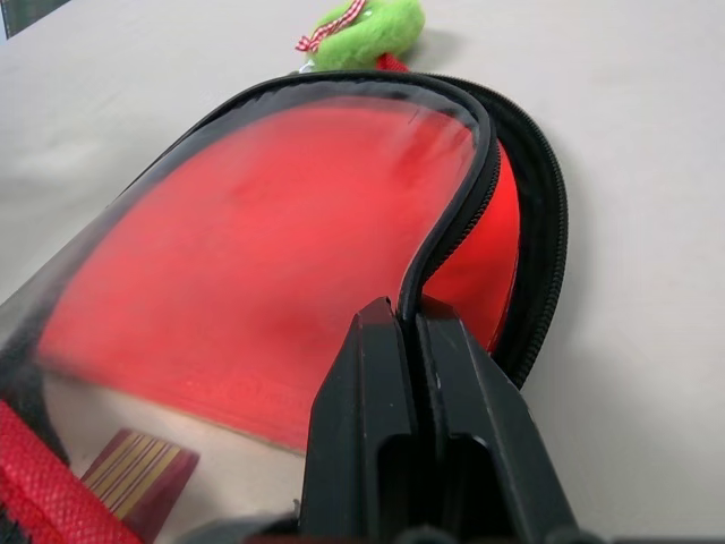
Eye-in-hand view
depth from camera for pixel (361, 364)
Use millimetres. That's 70 mm.
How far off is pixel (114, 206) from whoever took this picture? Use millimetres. The depth is 197 mm.
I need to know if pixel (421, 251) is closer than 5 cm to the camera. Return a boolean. False
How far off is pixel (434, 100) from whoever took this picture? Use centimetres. Roughly 15.8 cm.
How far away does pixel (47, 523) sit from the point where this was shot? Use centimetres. 8.6 cm.
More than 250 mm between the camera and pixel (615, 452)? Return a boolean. False
